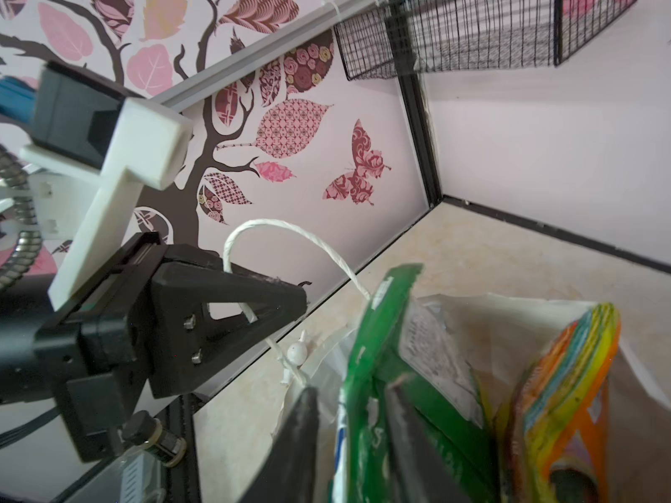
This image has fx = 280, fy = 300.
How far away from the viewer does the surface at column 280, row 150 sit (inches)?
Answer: About 21.5 in from the camera.
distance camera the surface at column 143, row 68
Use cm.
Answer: The camera is 41.3 cm from the surface at column 143, row 68.
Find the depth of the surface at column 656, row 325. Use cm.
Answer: Estimated at 34.7 cm.
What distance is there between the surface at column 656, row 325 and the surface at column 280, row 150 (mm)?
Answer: Around 623 mm.
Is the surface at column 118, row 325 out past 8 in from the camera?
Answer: no
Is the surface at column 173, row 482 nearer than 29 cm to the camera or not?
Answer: no
